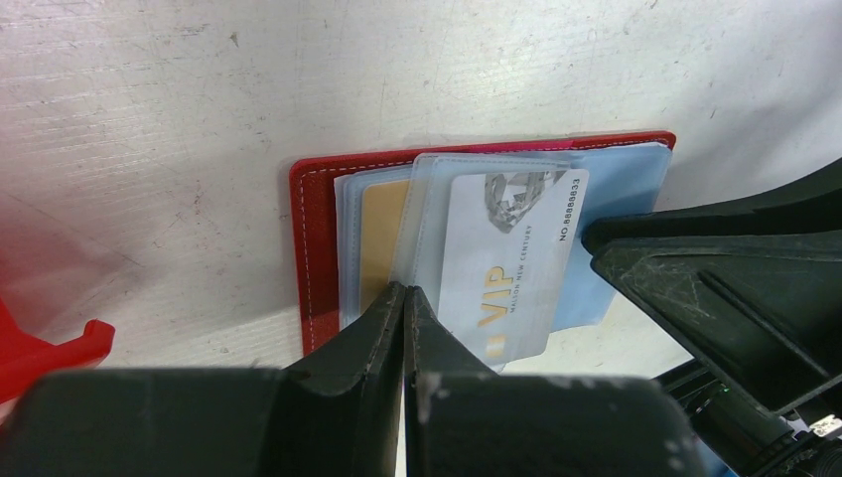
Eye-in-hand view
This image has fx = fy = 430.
[request] In a horizontally mirrored copy of this shot, the white VIP card at (512,209) sits on which side of the gold card at (384,196), left or right?
A) right
B) left
[reply] B
[request] Would shifting the gold card at (384,196) a little to the left in the picture bring it closer to the white VIP card at (512,209) there?
A) no
B) yes
[reply] A
